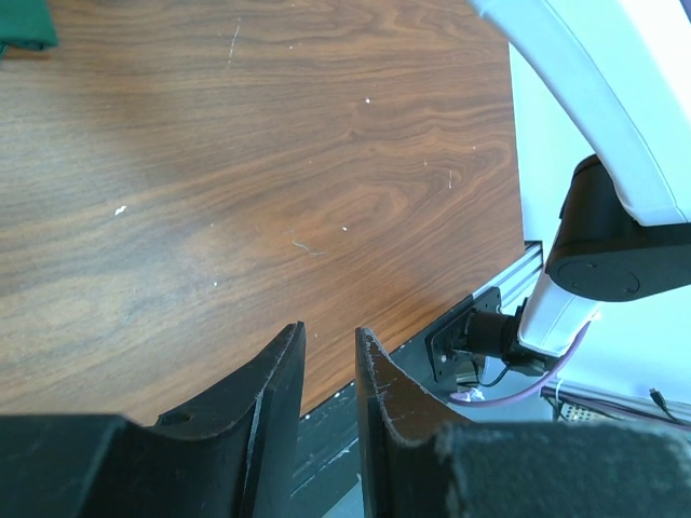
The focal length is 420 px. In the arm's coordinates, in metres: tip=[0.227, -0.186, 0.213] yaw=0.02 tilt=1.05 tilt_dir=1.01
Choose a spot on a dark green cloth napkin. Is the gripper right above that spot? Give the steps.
Dark green cloth napkin: pixel (27, 27)
Where the gripper would land: (135, 289)
Offset right in the image: about -0.062 m
Offset up in the image: about 0.146 m
Image right, in the arm's axes = (cos(yaw), sin(yaw)) = (cos(0.02), sin(0.02)) = (1.000, 0.020)
Image up, in the arm's axes = (-sin(yaw), cos(yaw)) = (-0.020, 1.000)
Move = offset right * image right + offset up * image up = -0.062 * (1.000, 0.020) + 0.146 * (-0.020, 1.000) = (-0.065, 0.145) m
Goal = tip + move = (0.227, -0.186) + (-0.065, 0.145) = (0.162, -0.041) m
Distance to move = sqrt((-0.065)^2 + 0.145^2) = 0.159 m
Lined up (within 0.02 m)? 0.159 >= 0.02, so no
